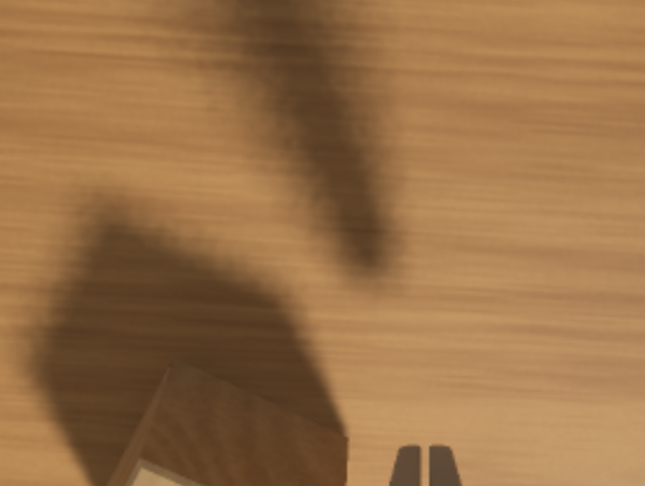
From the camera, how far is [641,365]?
0.14m

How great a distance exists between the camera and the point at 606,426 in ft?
0.45

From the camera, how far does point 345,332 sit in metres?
0.14

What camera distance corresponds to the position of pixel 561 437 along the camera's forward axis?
139 millimetres

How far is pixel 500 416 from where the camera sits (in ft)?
0.45

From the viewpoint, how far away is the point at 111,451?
142mm

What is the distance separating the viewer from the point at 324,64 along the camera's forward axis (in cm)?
12.4

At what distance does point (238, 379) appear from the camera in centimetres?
13.8

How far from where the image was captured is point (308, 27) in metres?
0.12
